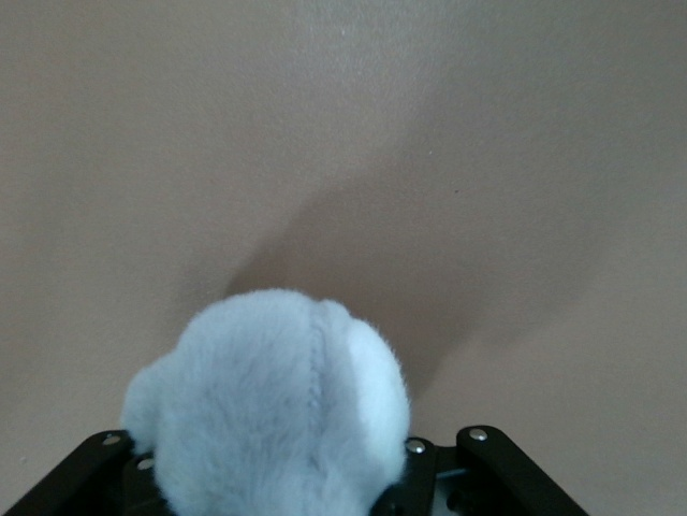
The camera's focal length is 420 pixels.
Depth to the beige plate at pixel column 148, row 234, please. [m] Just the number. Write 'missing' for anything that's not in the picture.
missing
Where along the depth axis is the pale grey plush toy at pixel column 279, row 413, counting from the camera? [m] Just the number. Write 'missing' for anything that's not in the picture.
0.093
